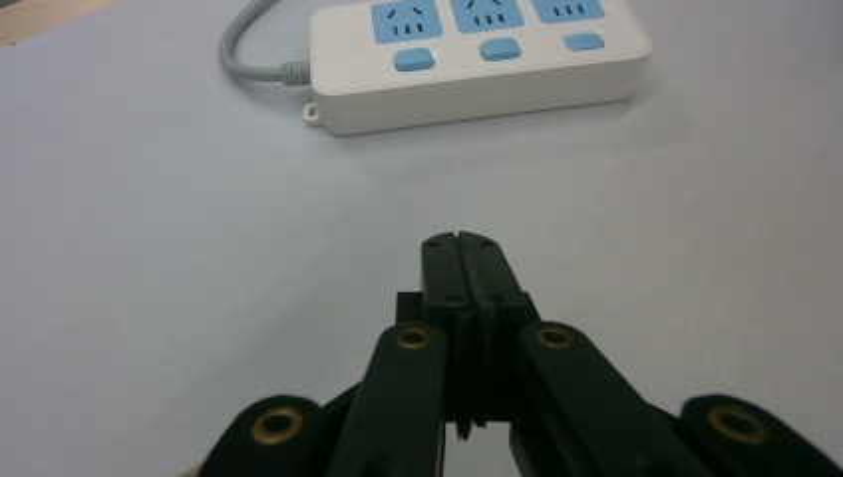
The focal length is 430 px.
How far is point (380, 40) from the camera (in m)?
0.216
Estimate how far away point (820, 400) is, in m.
0.154
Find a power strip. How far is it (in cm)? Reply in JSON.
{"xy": [476, 56], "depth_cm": 20.8}
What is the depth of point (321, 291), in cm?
18.3
